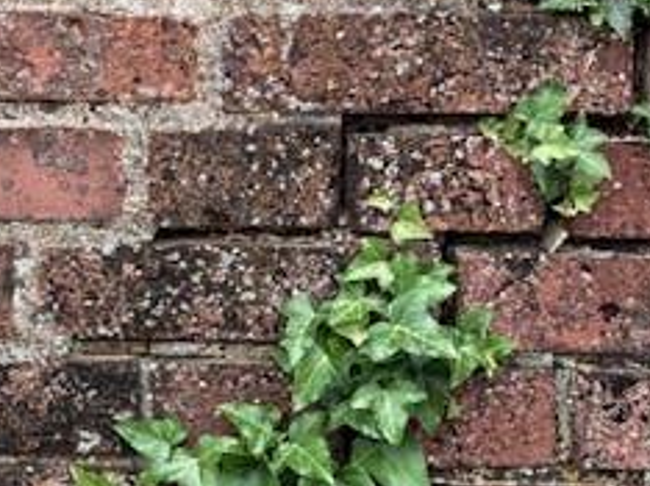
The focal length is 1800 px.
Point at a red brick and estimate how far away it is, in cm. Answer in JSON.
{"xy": [418, 62], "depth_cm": 96.2}
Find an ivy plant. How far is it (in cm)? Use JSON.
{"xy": [331, 417], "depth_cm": 93.8}
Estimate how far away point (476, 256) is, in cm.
96.2
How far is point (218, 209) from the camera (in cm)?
96.4
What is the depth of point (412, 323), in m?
0.93
